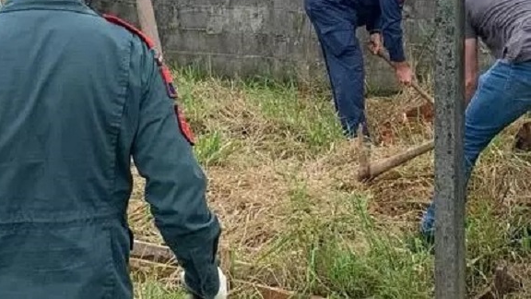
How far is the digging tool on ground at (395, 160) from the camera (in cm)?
559.8
